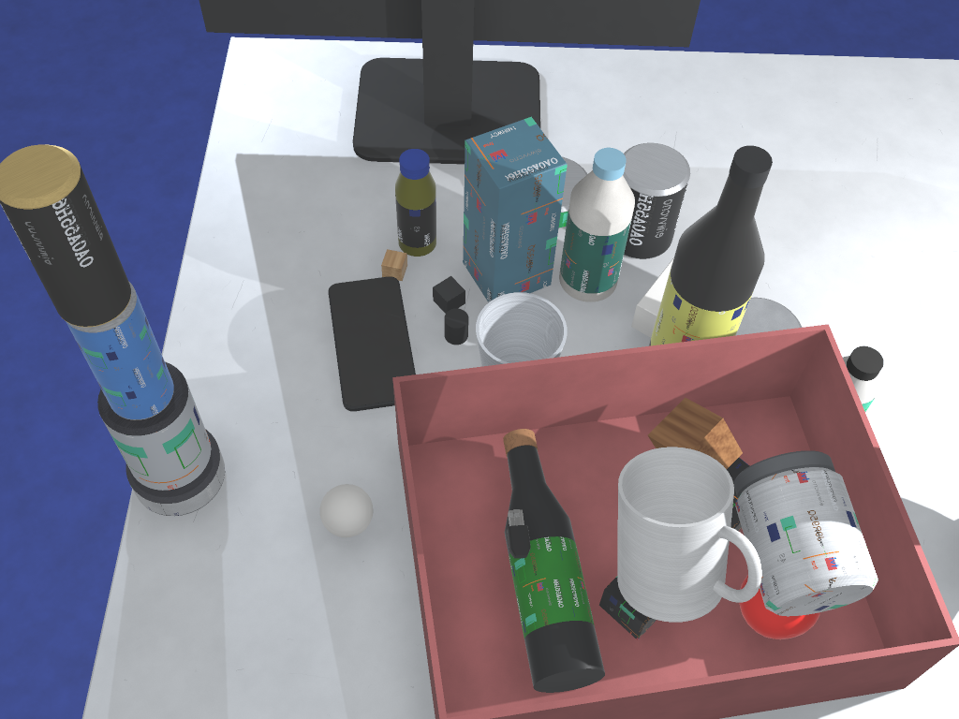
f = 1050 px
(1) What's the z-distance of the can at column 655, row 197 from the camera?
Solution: ~1063 mm
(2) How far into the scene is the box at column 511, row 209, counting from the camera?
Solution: ~987 mm
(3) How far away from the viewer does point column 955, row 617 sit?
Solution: ~937 mm
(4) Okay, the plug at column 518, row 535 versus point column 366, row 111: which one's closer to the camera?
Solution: the plug at column 518, row 535
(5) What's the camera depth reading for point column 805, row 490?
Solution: ~821 mm
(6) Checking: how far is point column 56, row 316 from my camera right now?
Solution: ~2091 mm
